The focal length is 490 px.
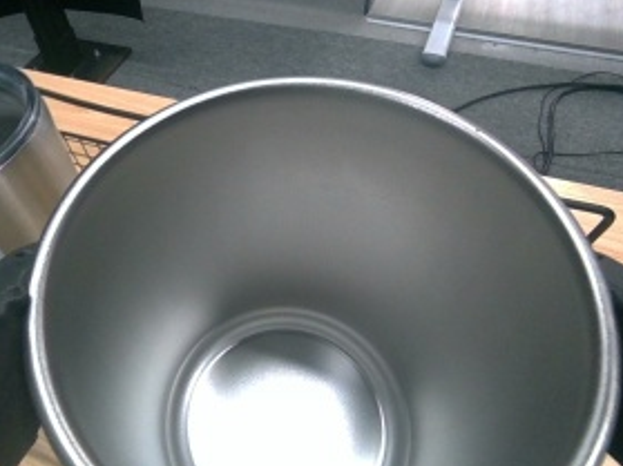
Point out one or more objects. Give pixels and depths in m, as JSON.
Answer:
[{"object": "open steel cup", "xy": [320, 297], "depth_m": 0.112}]

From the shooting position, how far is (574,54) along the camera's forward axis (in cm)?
156.1

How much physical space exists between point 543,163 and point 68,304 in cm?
138.4

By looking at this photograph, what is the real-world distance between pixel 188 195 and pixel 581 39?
185.0 cm

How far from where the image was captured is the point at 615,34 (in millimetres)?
1624

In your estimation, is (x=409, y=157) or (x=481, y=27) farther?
(x=481, y=27)

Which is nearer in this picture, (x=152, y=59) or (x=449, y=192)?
(x=449, y=192)

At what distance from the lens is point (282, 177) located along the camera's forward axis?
9.5cm

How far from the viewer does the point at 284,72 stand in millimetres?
1491

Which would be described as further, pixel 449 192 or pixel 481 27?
pixel 481 27

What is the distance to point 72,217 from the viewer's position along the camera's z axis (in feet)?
0.232

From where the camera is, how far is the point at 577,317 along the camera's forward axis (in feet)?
0.246

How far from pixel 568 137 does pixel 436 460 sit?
57.08 inches

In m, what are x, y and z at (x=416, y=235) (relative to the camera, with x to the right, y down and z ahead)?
(0.020, 0.000, 0.096)

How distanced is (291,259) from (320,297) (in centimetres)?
1.3

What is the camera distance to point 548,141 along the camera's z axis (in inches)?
52.88

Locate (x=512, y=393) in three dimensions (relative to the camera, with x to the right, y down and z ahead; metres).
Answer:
(0.032, 0.026, 0.083)

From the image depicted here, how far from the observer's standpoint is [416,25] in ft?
5.356
